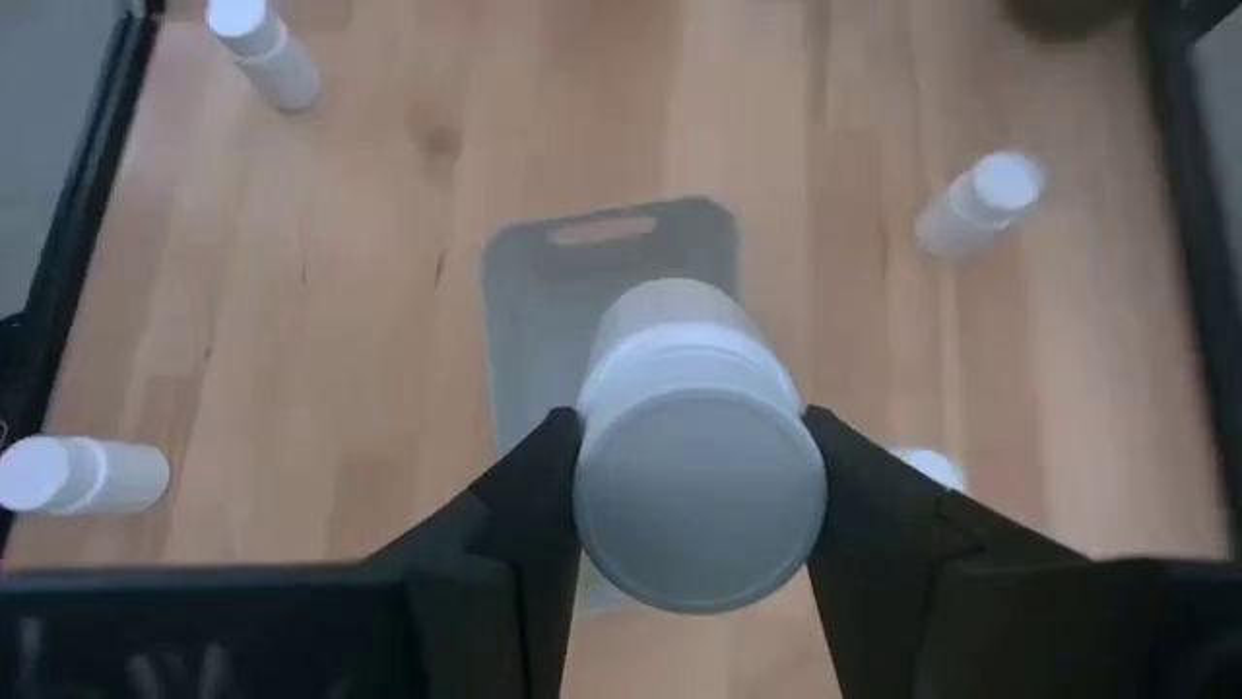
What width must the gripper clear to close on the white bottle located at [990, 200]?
Around 1.6 in across.
